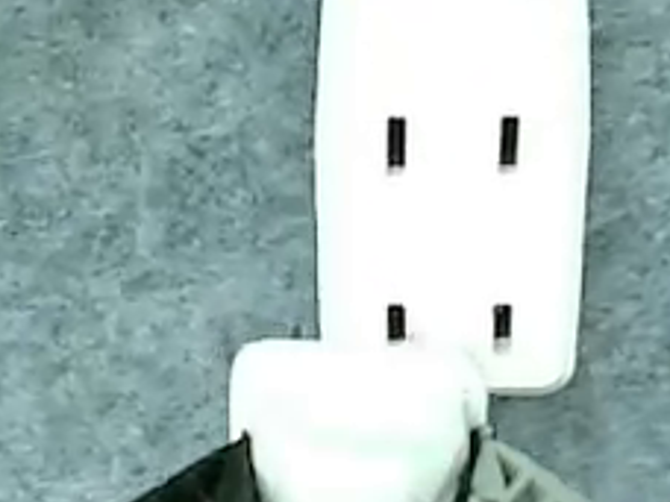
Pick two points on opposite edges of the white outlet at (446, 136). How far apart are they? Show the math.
True size ≈ 3.0 cm
Edges: (315, 136), (589, 136)
Apparent size = 589 − 315 = 274 px
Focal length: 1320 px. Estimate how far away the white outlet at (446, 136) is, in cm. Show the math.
Depth = focal length × true size / apparent size = 1320 × 3.0 / 274 = 14.5 cm
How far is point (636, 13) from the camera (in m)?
0.159
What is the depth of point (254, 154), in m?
0.168
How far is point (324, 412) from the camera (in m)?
0.131
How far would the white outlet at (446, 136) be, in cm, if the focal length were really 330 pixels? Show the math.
Depth = focal length × true size / apparent size = 330 × 3.0 / 274 = 3.6 cm
